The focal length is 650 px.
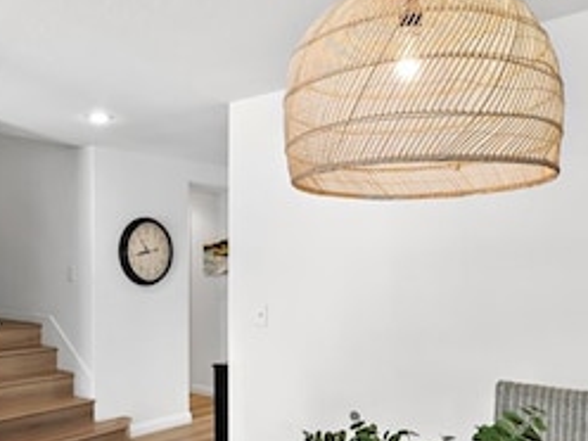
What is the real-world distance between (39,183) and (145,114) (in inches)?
64.4

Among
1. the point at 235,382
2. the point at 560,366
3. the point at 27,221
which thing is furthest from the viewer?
the point at 27,221

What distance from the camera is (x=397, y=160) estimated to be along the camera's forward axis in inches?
46.7

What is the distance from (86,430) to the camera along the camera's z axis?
4.46 m

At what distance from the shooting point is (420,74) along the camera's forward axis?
119 cm

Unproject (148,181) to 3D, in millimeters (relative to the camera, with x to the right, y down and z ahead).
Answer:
(-1218, -309, 5279)

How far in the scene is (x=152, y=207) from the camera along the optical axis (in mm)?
5296

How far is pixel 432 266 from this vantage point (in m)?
2.98

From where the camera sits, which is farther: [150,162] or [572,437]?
[150,162]

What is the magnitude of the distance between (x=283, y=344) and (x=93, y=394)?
2.00 meters

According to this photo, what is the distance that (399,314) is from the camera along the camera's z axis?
3056 mm

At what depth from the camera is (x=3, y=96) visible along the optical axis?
345cm

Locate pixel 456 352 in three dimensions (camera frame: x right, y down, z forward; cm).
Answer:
(66, 57, 288)

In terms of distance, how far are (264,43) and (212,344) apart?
4.97 meters

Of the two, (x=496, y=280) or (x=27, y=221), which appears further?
(x=27, y=221)

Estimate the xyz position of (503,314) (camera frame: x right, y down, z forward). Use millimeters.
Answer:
(819, 391, 2782)

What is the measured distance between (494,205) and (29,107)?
2.56 metres

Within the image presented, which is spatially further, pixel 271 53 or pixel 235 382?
pixel 235 382

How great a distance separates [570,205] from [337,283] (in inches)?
42.3

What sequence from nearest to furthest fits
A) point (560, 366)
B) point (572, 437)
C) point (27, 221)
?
point (572, 437) → point (560, 366) → point (27, 221)

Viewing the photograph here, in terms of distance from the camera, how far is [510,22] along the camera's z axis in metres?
1.24

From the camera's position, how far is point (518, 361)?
274cm

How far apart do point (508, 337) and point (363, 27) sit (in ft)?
6.18
